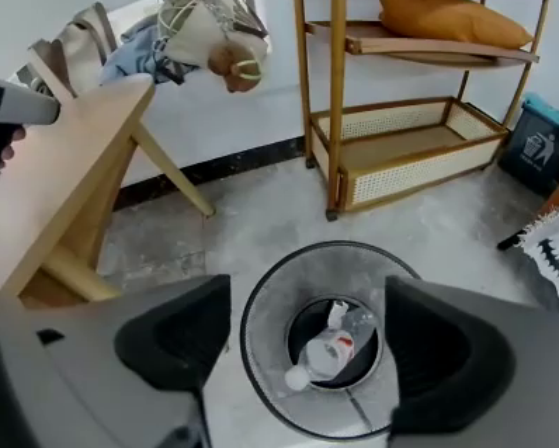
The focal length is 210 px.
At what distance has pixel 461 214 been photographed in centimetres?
53.0

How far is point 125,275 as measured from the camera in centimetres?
63.4

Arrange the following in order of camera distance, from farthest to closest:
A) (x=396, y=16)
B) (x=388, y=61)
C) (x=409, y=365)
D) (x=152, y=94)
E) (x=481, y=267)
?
(x=388, y=61), (x=481, y=267), (x=396, y=16), (x=152, y=94), (x=409, y=365)

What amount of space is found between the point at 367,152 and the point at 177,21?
674mm

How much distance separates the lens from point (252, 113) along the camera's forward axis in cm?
58.1

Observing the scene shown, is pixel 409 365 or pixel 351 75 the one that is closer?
pixel 409 365

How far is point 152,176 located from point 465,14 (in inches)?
40.44

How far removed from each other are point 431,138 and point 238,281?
2.814ft

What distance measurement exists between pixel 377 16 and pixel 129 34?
68.4 centimetres

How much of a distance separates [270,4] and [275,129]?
37.0 cm

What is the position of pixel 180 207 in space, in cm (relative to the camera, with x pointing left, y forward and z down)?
(35.6, 74.4, -5.1)

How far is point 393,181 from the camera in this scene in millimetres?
508

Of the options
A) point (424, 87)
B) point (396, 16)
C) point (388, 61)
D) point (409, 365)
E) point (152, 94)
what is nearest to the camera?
point (409, 365)

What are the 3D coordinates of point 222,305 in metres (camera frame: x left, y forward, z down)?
(0.024, 0.092, 0.035)

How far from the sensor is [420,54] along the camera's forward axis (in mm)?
239

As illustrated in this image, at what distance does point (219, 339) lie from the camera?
0.295 feet

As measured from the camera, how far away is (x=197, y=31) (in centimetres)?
29.9

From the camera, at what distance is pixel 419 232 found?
53.8 cm

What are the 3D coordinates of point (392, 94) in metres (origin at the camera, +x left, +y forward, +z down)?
(-0.409, 0.610, -0.457)

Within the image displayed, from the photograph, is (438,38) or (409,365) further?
(438,38)

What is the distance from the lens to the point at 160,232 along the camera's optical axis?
0.70m

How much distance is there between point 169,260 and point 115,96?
19.42 inches

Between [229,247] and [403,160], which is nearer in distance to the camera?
[403,160]
